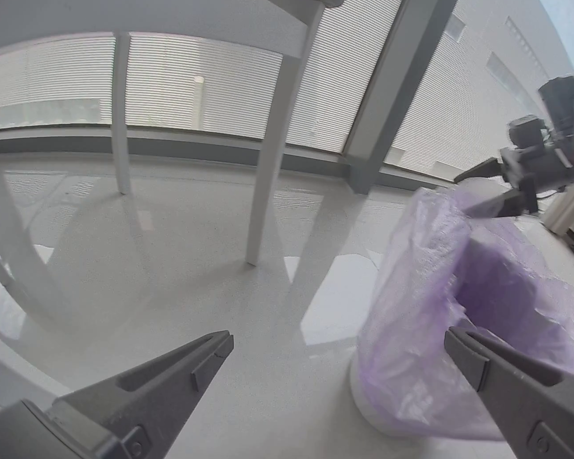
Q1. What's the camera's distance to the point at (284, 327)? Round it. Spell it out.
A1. Thirty-five centimetres.

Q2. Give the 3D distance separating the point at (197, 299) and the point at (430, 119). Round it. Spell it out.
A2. Ninety-four centimetres.

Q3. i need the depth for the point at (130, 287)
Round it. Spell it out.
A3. Thirty-four centimetres.

